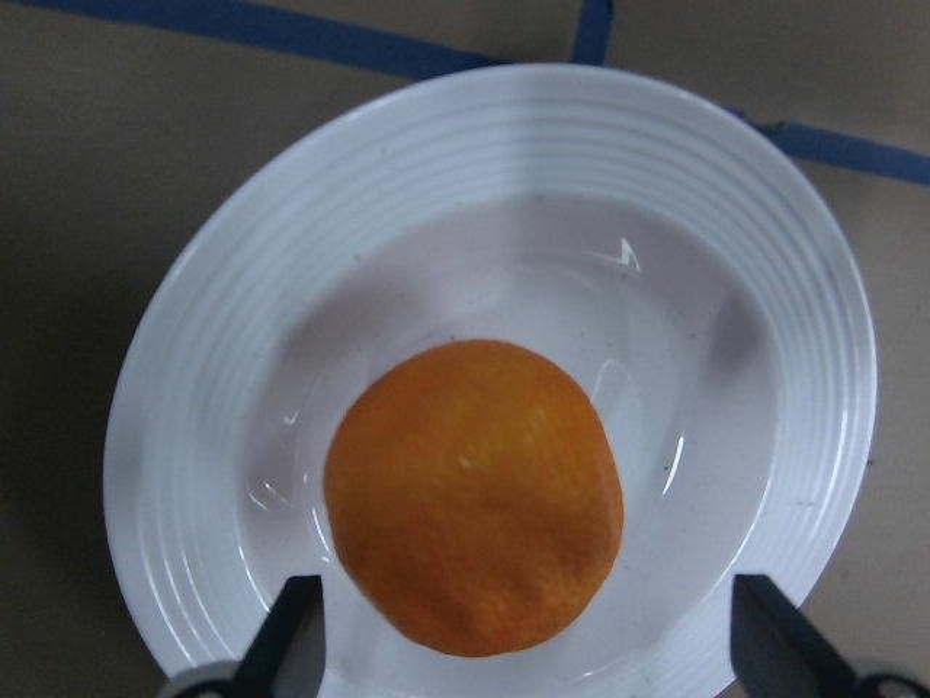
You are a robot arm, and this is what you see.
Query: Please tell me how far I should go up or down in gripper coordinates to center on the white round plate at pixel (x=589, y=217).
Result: 3.6 in up
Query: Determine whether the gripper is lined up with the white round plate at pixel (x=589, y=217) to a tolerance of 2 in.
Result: no
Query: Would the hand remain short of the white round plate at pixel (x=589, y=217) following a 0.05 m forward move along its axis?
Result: no
